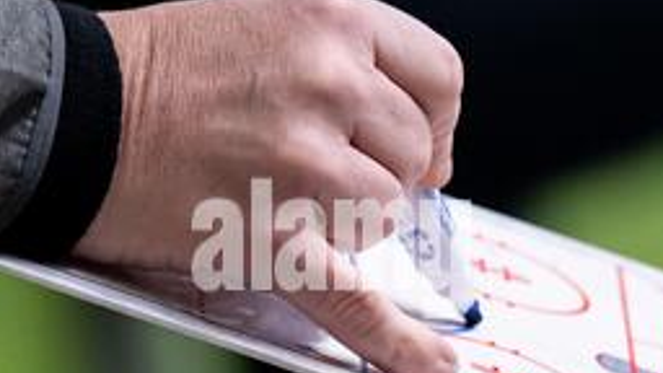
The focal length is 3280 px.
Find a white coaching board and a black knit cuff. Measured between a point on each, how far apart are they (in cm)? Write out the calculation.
White coaching board: pixel (537, 363), depth ≈ 123.4 cm
Black knit cuff: pixel (73, 148), depth ≈ 110.3 cm
Difference in the image plane ≈ 18.1 cm
Depth difference = 123.4 − 110.3 = 13.1 cm
Total distance = √(difference in the image plane² + depth difference²) = √(18.1² + 13.1²) = 22.3 cm
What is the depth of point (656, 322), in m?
1.330
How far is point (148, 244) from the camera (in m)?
1.131
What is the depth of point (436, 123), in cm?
118.6
